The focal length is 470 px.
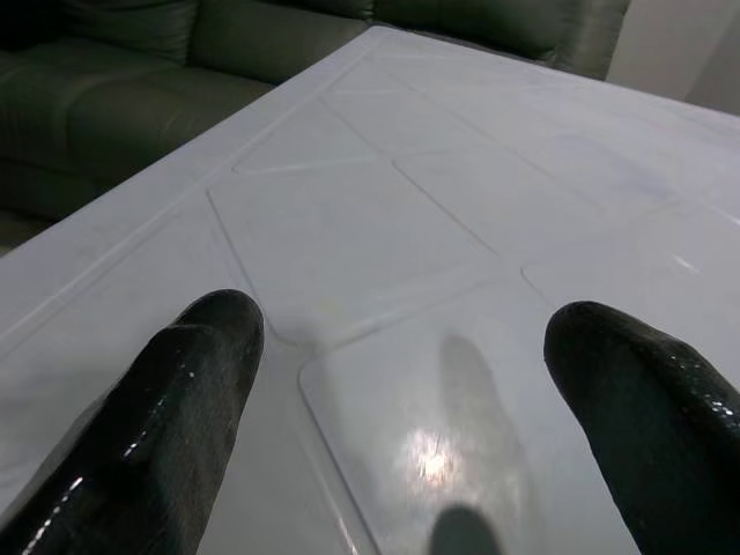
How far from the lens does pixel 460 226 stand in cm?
23.4

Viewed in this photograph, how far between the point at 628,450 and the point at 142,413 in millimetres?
73

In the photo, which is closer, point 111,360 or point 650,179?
point 111,360

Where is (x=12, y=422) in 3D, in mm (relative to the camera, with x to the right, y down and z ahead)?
(-83, 33, 106)

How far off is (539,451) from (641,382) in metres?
0.070

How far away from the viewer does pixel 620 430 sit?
77 millimetres

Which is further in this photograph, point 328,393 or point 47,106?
point 47,106

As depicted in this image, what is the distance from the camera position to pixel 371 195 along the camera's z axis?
0.239 meters

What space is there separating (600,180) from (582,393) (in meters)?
0.289

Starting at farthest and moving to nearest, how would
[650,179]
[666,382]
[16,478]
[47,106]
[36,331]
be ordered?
[47,106]
[650,179]
[36,331]
[16,478]
[666,382]

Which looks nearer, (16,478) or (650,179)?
(16,478)

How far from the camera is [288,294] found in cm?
16.4

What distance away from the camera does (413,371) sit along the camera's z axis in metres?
0.147

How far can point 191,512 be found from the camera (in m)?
0.069

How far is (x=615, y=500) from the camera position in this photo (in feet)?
0.265

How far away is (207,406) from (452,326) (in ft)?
0.364

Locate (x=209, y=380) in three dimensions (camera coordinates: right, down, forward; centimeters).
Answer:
(-2.6, 1.6, 7.2)

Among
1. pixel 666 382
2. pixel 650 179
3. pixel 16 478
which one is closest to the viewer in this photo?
pixel 666 382

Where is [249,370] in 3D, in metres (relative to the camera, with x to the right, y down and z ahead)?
(-0.026, 0.019, 0.095)

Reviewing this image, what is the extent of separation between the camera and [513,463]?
0.128 m

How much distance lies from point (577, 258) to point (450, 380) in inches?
4.81

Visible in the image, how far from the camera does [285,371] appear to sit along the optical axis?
5.34 inches

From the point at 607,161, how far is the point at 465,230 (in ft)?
0.713
